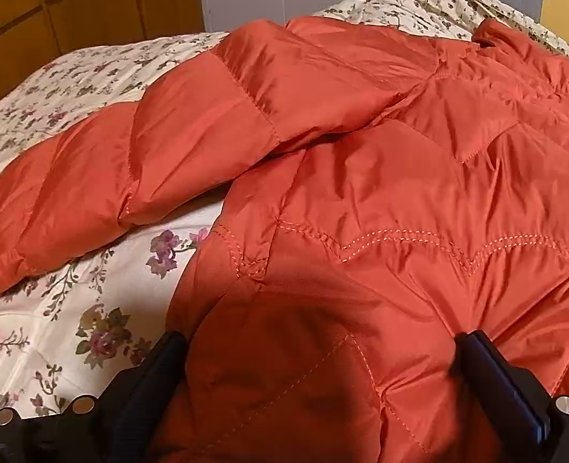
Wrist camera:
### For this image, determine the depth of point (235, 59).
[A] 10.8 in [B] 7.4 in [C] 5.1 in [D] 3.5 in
B

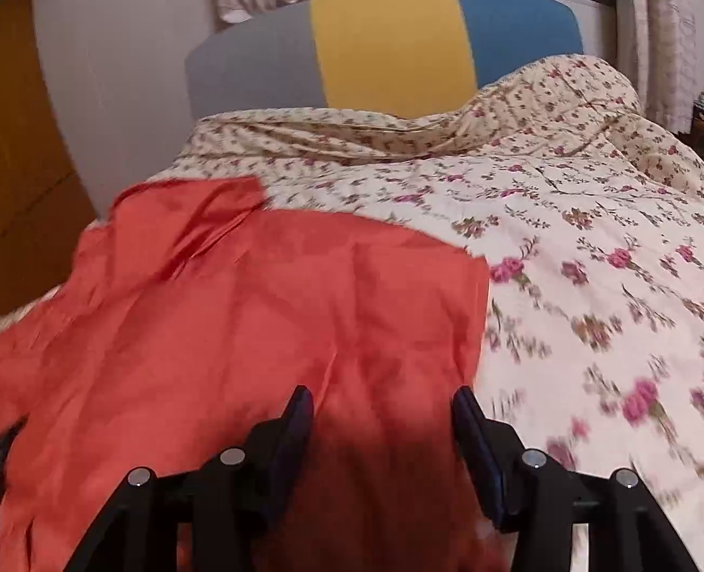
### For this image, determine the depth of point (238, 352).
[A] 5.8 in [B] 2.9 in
A

